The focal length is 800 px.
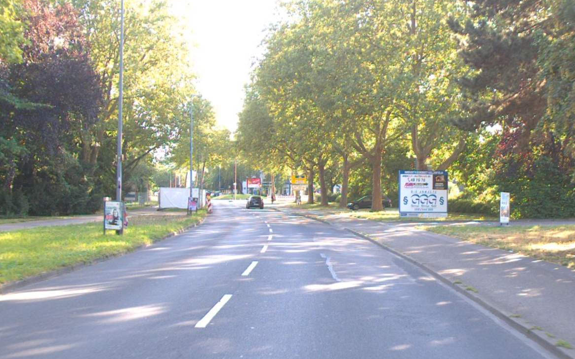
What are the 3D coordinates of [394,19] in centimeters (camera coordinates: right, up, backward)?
(639, 907, -4739)

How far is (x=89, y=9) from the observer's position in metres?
56.1

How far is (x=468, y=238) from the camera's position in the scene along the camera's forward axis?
27627 mm

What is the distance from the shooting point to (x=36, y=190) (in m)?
53.2

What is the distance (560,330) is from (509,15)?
59.7 feet

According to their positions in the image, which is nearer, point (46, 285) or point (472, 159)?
point (46, 285)

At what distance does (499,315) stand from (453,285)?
364 cm

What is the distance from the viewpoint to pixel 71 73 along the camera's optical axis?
43.5 m

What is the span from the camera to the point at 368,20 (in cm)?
4889

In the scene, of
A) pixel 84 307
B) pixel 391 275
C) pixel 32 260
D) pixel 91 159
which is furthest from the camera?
pixel 91 159

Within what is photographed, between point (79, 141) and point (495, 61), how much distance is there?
35.7 metres

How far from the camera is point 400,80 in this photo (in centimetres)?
4388

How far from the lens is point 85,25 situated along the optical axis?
182ft

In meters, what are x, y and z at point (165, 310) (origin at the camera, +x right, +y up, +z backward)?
(-1.61, -1.67, -10.77)

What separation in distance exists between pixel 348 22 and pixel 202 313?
39.4 m

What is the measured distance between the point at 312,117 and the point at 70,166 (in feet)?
69.6

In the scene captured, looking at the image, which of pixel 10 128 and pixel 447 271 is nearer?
pixel 447 271

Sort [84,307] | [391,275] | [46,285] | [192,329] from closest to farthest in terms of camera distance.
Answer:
[192,329], [84,307], [46,285], [391,275]

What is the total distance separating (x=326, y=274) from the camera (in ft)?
51.1

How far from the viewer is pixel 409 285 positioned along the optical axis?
14.2 metres

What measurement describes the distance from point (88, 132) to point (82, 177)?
10.9ft

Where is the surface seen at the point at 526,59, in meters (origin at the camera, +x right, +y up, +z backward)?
(7.41, 3.57, -24.28)
